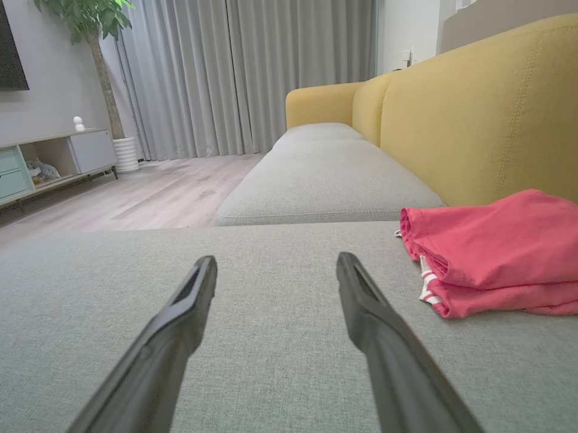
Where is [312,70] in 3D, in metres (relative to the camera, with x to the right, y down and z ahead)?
(0.255, -1.630, 3.472)

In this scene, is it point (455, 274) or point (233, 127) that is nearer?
point (455, 274)

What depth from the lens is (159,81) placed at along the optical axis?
360.9 cm

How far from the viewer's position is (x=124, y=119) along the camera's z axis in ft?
11.778

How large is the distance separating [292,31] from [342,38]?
0.544m

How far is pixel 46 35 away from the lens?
2.515 meters

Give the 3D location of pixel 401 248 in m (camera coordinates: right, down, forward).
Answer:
(0.138, 0.040, 0.372)

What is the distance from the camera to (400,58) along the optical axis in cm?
234.3

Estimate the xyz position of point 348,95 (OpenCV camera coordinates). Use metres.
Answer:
(0.511, -1.033, 2.669)

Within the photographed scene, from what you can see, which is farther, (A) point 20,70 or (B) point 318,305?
(A) point 20,70

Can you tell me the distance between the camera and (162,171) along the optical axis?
122.14 inches

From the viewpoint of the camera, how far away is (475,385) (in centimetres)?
19.5

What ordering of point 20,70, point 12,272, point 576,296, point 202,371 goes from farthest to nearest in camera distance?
point 20,70, point 12,272, point 576,296, point 202,371

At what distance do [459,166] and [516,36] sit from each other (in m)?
0.246

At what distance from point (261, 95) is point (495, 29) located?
2.791 metres

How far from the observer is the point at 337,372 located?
0.209 meters

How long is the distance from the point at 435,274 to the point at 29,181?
2589 mm

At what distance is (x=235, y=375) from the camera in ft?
0.690

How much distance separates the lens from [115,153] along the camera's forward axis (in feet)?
9.455

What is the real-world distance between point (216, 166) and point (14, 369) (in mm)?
3024

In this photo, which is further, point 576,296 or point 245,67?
point 245,67

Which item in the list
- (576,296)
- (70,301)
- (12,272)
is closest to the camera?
(576,296)

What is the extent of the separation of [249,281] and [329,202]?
15.45 inches
